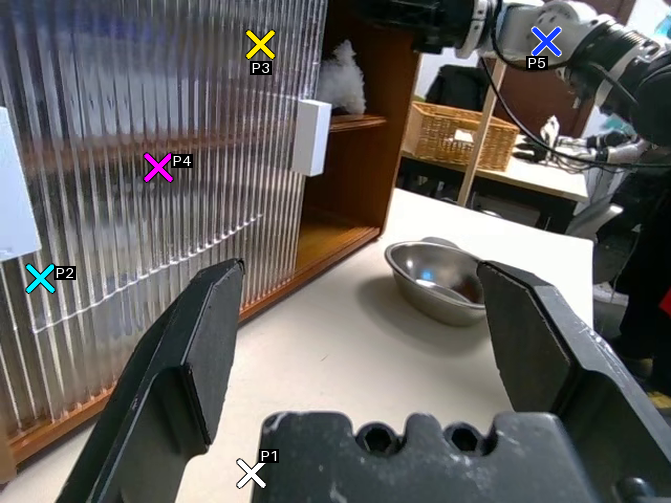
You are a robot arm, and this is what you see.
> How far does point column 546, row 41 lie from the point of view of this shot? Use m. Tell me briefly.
Roughly 0.383 m.
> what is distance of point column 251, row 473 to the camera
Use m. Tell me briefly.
Estimated at 0.222 m.
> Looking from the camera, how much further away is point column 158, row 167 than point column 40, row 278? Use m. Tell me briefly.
Looks like 0.039 m.
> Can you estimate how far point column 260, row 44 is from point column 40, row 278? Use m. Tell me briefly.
I'd say 0.202 m.
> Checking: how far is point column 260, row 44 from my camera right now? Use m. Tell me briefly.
0.284 m, roughly.
